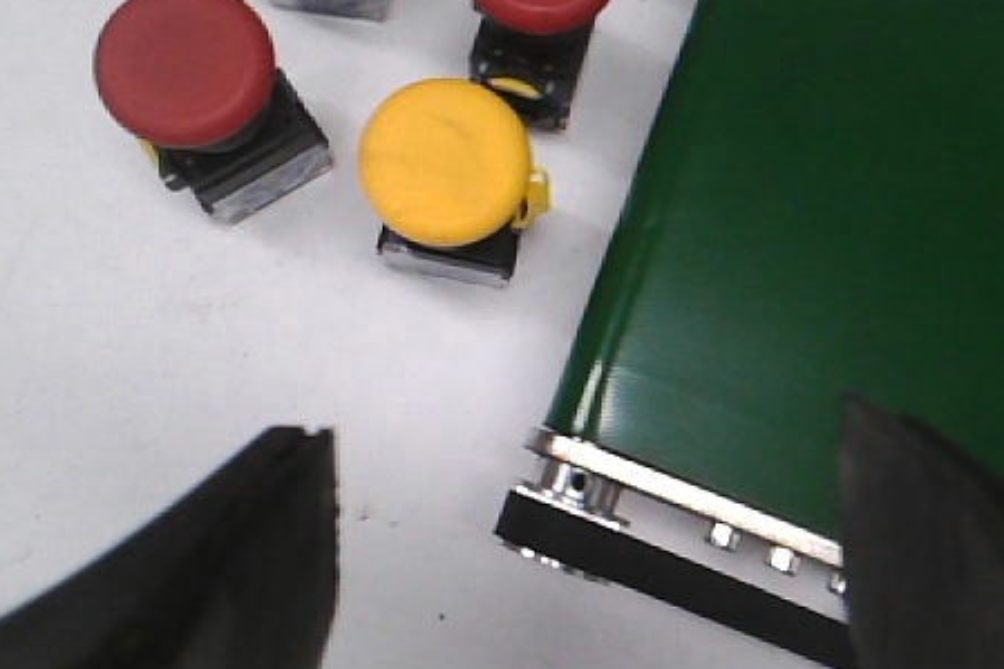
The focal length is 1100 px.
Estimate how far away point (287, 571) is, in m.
0.098
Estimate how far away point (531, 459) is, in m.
0.302
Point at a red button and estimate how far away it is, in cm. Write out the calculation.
Position in the image: (184, 52)
Edge pixels: (95, 64), (273, 64)
Apparent span = 273 - 95 = 178 px
True span ≈ 3.8 cm
Depth = focal length × true span / apparent span = 1100 × 3.8 / 178 = 23.5 cm
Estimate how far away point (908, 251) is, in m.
0.251
